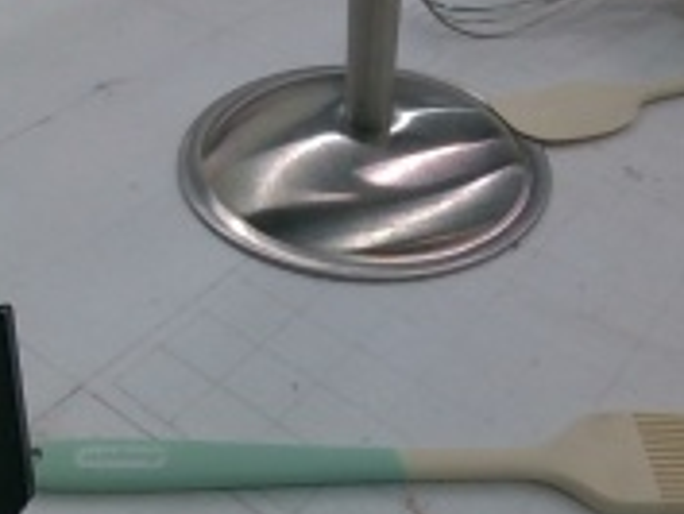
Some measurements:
Range to the spot at pixel <129, 384>, in millimetres?

247 mm.

If I drew a straight line from the brush at <396, 465> to the spot at pixel <450, 361>, how long would it be, in millimetres?

47 mm.

How far is the spot at pixel <156, 125> located from the spot at pixel <129, 384>, in millimetres?

143 mm.

From the spot at pixel <338, 191>, how far is the spot at pixel <473, 481>, in millimetres?

131 mm.

The spot at pixel <156, 125> and the brush at <396, 465>: which is further from the camera?

The spot at pixel <156, 125>.

When you look at this picture and think about how far things are from the camera, which would you say is nearer, the spot at pixel <36, 98> or the spot at pixel <438, 229>?

The spot at pixel <438, 229>.

